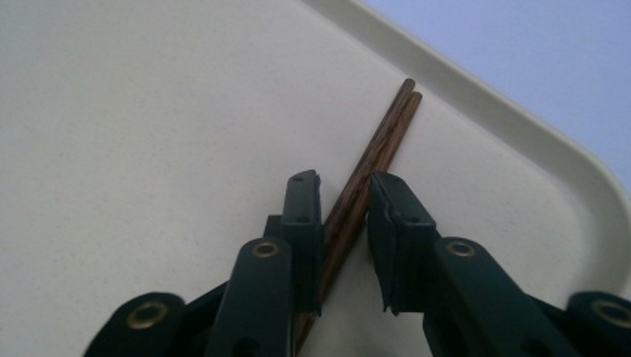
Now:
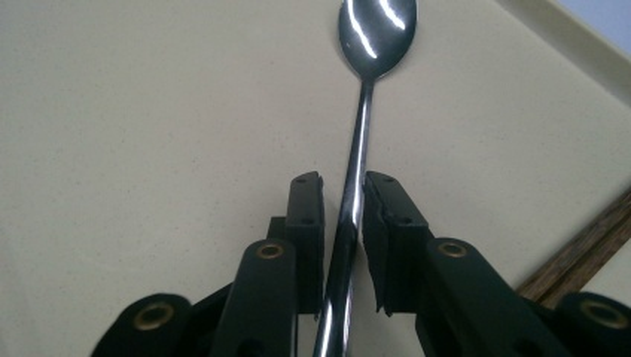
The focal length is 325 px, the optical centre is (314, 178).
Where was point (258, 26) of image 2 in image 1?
[56, 102]
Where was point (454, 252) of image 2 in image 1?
on the gripper
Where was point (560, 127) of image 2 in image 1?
[415, 167]
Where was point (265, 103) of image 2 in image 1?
[59, 204]
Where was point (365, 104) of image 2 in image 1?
moved
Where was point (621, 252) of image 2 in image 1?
hidden
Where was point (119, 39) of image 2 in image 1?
out of view
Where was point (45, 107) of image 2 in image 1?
out of view
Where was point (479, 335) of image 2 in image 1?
on the gripper
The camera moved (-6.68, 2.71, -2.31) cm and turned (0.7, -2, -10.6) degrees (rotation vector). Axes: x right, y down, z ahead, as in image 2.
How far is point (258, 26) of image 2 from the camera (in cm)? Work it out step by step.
Same point in image 1: (56, 102)
Lens distortion: small
With the camera's turn undone = (56, 102) rotated by (-0.7, 2, 10.6) degrees = (92, 64)
Parallax in x = 92 - 258 = -166 px
Pixels from centre = 92 - 314 = -222 px
Depth = (focal length * move right - pixels from centre * move ahead) / parallax = (325 * (-6.68) - (-222) * (-2.31)) / (-166) = (-2171 - 512.82) / (-166) = -2683.82 / (-166) = 16.2 cm
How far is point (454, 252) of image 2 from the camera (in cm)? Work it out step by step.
Same point in image 1: it moves with the camera, so can't triangulate
Depth by eye ~ 6.8 cm
